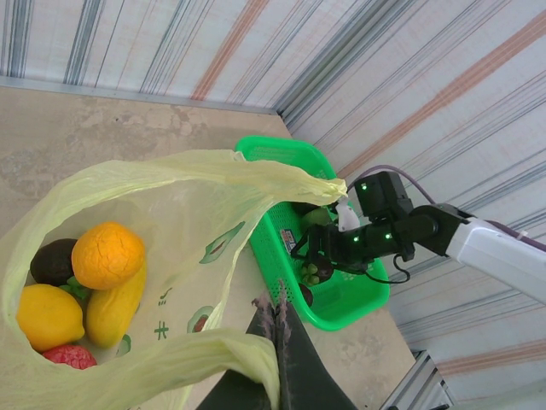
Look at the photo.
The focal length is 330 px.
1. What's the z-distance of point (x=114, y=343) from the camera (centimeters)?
37.6 centimeters.
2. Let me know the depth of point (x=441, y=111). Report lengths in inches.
28.1 inches.
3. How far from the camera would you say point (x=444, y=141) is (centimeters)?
71.7 centimeters.
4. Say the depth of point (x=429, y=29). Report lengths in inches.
27.9 inches.
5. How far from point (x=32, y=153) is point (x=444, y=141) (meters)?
0.758 meters.
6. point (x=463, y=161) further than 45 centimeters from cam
Yes.
